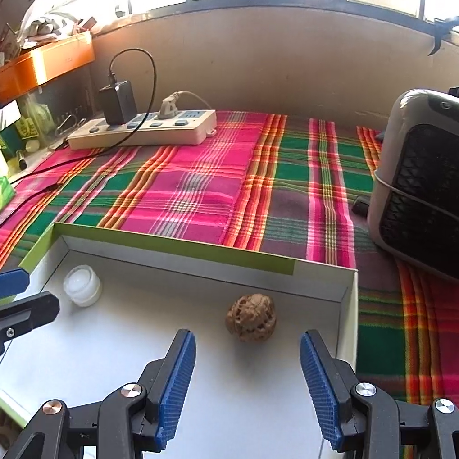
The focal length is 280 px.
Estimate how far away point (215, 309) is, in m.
0.179
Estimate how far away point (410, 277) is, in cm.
19.0
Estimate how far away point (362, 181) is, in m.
0.277
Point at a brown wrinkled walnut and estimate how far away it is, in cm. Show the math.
Pixel: (251, 319)
Edge pixels: (225, 317), (275, 317)
Span in pixels = 275 − 225 = 50 px
True span ≈ 2.8 cm
Depth = focal length × true span ÷ span in pixels = 280 × 2.8 ÷ 50 = 15.7 cm
